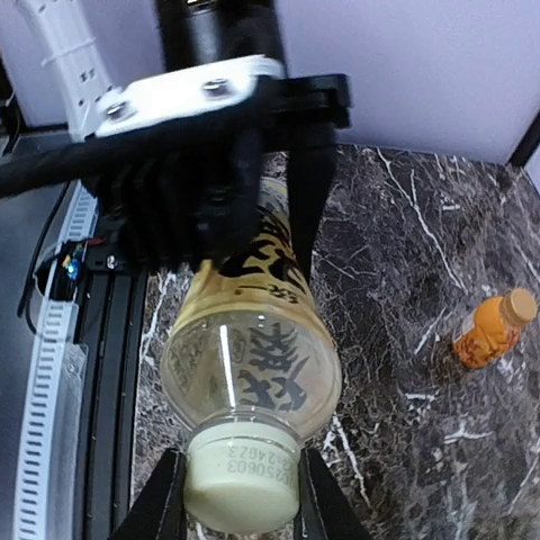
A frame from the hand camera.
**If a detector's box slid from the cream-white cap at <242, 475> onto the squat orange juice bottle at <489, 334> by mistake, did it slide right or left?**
right

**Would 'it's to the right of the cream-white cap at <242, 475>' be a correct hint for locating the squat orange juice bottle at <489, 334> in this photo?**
yes

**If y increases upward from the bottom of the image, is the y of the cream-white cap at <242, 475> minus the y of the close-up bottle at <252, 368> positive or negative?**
negative

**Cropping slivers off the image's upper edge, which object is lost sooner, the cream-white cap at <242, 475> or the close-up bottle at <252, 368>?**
the close-up bottle

